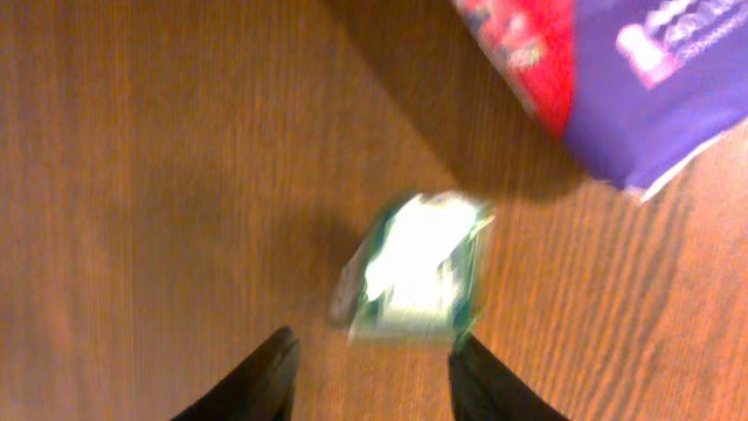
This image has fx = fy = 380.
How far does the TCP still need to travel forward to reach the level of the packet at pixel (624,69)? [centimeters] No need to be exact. The packet at pixel (624,69) is 4 cm ahead.
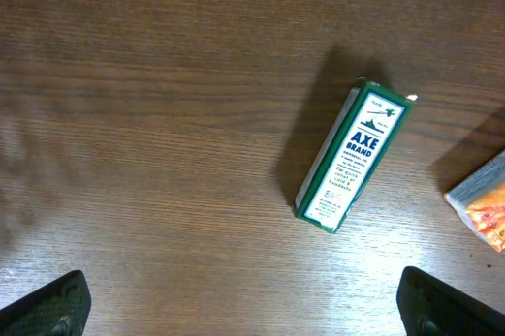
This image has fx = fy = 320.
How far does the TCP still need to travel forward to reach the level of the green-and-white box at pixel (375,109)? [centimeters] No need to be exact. The green-and-white box is 11 cm ahead.
